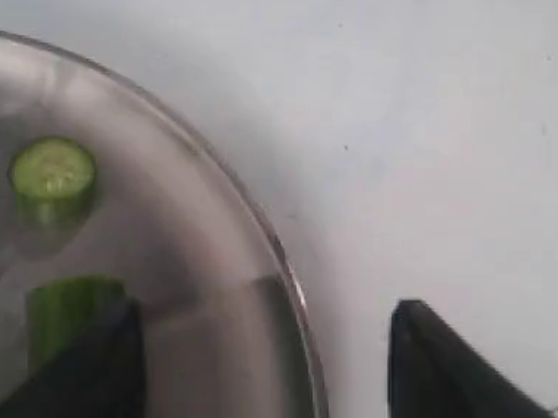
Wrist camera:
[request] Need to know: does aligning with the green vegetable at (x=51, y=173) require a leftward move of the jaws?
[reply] yep
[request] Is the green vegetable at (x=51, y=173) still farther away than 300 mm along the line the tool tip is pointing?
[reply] nope
